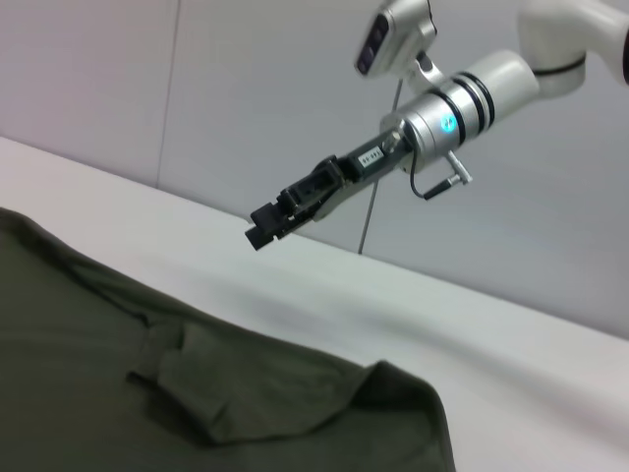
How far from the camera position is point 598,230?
0.767 metres

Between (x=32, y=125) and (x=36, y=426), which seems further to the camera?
(x=32, y=125)

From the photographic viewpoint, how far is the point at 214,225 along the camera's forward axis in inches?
34.42

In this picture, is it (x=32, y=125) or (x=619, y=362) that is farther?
(x=32, y=125)

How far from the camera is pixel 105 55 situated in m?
0.973

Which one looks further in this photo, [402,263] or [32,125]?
[32,125]

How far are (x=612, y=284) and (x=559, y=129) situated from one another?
212mm

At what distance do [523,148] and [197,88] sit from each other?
0.486 m

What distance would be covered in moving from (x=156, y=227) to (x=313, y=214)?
1.165 ft

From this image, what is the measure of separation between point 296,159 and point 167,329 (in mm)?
428

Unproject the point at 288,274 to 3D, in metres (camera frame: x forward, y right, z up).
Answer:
(0.744, -0.024, -0.044)

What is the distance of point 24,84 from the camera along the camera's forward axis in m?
1.048

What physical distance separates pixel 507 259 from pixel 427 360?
284 mm

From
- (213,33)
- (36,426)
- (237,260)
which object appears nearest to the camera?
(36,426)

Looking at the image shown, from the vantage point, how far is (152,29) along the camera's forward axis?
0.931 meters

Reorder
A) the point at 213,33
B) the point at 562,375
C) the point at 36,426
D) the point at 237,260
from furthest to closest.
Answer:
the point at 213,33
the point at 237,260
the point at 562,375
the point at 36,426

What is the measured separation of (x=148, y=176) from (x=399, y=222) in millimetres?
428

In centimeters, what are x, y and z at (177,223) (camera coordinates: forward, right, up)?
(84.8, -18.5, 2.3)

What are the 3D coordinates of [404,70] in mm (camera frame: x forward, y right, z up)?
(553, 89, 156)

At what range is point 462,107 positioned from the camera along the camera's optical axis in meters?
0.503

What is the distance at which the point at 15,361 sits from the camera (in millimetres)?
442

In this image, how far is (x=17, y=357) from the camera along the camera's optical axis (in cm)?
44.8

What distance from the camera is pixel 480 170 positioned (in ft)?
2.620
